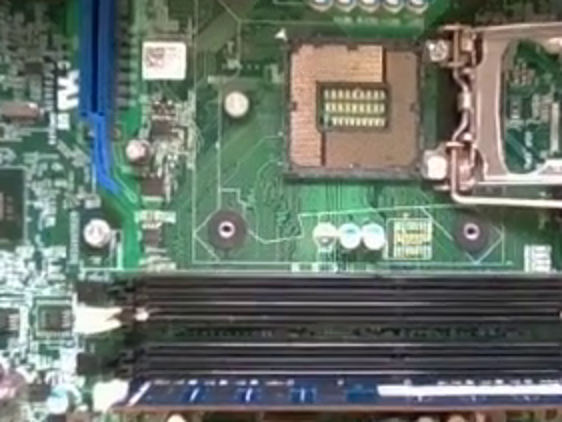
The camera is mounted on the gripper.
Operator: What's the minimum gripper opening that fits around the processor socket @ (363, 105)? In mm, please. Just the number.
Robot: 39
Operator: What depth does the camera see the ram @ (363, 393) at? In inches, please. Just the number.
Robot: 8.8
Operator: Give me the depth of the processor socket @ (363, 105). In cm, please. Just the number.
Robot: 24.1
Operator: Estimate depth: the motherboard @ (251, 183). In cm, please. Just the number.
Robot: 24.0
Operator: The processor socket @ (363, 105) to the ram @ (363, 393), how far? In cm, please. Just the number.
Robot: 8.5
